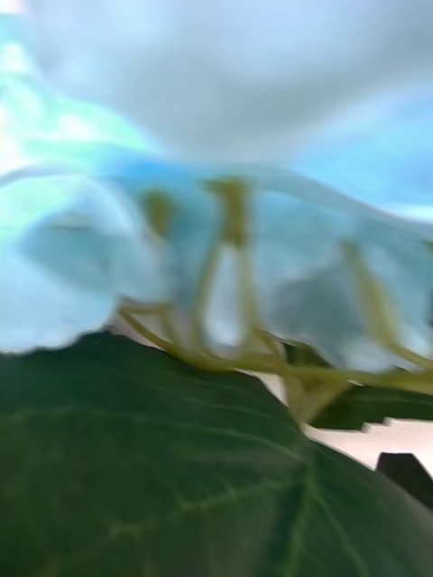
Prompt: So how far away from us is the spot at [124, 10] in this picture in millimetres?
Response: 119 millimeters

